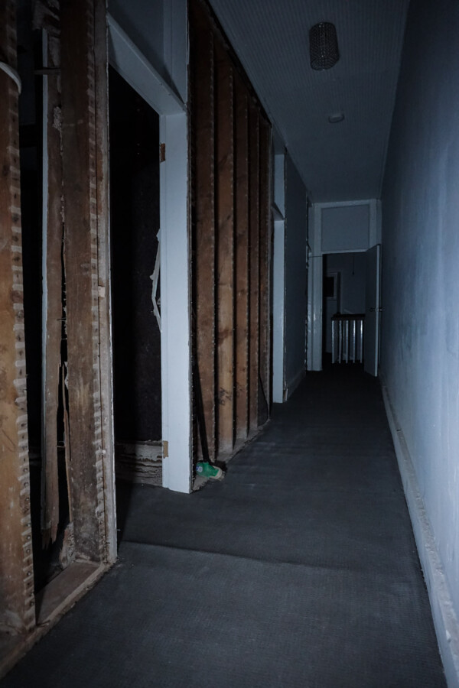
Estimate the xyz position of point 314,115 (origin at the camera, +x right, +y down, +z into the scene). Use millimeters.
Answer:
(790, -2114, 3943)

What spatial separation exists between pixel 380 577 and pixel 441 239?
1.13 m

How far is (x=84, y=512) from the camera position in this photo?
1452mm

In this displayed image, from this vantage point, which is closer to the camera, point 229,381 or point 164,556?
point 164,556

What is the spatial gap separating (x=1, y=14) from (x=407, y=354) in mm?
2153

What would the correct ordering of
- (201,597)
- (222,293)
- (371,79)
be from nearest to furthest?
(201,597), (222,293), (371,79)

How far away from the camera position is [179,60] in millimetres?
2043

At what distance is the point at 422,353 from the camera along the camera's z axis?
5.61 ft

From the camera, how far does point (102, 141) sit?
140cm

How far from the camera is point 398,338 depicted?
113 inches

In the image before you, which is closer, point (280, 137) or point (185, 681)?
point (185, 681)

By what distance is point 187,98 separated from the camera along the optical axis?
2107 millimetres

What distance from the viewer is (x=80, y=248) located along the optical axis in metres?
1.39

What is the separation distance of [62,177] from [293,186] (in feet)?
13.4

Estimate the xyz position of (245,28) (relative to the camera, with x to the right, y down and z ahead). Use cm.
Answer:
(10, -196, 265)

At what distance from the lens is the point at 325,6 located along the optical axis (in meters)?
2.44

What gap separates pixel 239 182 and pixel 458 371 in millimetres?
2309

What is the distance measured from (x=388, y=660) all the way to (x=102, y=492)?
962 mm

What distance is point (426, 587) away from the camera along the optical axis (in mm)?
1371

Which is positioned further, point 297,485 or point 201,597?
point 297,485

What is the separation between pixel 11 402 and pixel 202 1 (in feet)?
7.95

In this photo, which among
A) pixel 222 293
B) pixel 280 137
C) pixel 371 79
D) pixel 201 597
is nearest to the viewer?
pixel 201 597

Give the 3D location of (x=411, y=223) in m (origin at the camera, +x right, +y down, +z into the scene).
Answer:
(0.92, -0.61, 2.16)
